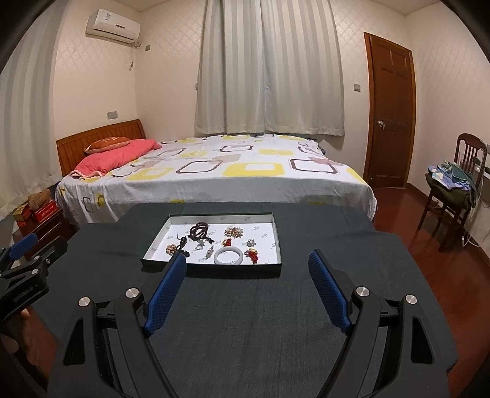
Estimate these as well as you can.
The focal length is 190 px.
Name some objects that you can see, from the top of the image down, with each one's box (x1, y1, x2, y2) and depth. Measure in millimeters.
bed: [56, 120, 376, 226], 806 mm
pink pillow: [69, 139, 162, 178], 1043 mm
shallow white box: [143, 213, 281, 266], 527 mm
red brooch: [244, 248, 258, 265], 434 mm

